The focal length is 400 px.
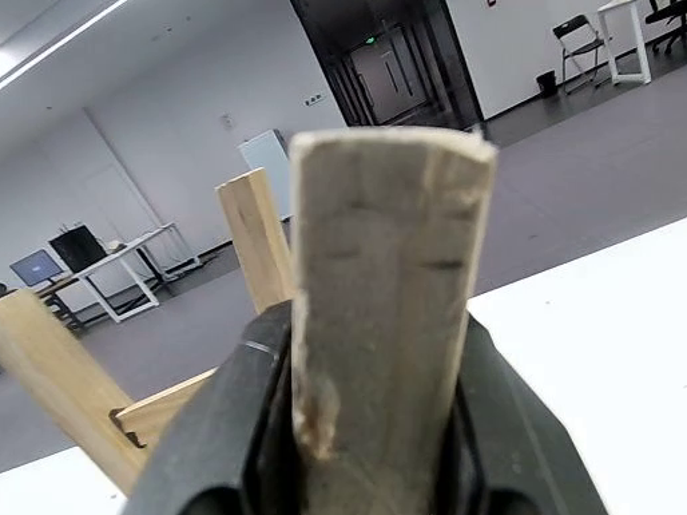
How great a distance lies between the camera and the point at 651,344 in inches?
10.52

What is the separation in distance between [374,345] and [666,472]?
236 millimetres

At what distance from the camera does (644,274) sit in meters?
0.33

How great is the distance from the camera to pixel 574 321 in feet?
1.06

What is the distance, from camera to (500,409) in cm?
5.5

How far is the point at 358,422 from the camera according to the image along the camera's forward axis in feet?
0.19

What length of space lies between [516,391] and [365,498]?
2.9cm

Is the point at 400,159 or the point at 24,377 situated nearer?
the point at 400,159

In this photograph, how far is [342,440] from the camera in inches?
2.35

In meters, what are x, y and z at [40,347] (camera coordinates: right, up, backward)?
(-0.148, -0.044, -0.208)

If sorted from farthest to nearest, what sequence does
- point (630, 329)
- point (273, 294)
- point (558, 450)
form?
point (630, 329) > point (273, 294) > point (558, 450)

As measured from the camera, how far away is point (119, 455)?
8.70 inches

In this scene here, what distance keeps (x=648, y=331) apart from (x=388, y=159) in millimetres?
319

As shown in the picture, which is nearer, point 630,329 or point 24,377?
point 24,377

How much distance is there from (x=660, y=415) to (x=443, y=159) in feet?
0.87

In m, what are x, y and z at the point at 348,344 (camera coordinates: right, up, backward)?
(0.001, -0.013, -0.058)

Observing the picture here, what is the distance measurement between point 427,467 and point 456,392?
0.042 feet

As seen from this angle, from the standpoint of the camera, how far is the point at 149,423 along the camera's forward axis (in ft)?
0.72

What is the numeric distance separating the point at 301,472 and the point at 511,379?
1.40 inches

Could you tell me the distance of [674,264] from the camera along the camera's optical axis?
0.33m

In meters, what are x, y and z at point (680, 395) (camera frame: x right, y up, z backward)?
(0.202, -0.082, -0.226)

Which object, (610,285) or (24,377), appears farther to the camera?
(610,285)

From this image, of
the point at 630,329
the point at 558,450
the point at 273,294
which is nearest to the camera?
the point at 558,450
